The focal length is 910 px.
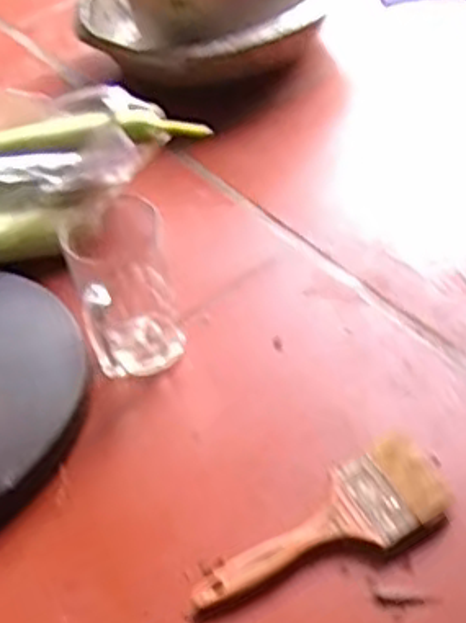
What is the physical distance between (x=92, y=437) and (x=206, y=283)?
18.0cm

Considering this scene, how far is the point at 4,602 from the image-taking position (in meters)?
0.62

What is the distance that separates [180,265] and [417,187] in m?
0.41

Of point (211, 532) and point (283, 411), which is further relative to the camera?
point (283, 411)

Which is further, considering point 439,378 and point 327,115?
point 327,115

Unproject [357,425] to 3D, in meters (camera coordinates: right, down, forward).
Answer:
(0.091, 0.083, 0.667)

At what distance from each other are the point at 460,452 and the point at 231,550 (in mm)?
176

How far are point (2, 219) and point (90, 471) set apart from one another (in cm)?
26.1

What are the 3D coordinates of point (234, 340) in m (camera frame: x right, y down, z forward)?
(0.002, 0.024, 0.750)

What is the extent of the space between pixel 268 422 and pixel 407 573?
0.15m

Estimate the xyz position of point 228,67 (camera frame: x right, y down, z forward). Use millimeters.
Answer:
(-5, -256, 944)

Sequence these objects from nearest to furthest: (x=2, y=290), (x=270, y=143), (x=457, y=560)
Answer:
(x=457, y=560), (x=2, y=290), (x=270, y=143)

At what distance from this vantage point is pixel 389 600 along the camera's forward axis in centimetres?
57.4

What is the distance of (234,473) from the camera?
0.66 meters

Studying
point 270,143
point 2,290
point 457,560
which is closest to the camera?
point 457,560

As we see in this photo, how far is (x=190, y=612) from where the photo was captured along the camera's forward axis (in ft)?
1.93

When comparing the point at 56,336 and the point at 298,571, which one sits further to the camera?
the point at 56,336

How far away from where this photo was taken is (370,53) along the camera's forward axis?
105.9 centimetres

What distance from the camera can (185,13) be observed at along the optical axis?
983mm

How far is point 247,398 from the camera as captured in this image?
70.3 cm

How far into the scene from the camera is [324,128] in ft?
3.28

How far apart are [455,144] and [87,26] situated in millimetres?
482

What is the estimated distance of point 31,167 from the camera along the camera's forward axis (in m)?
0.77
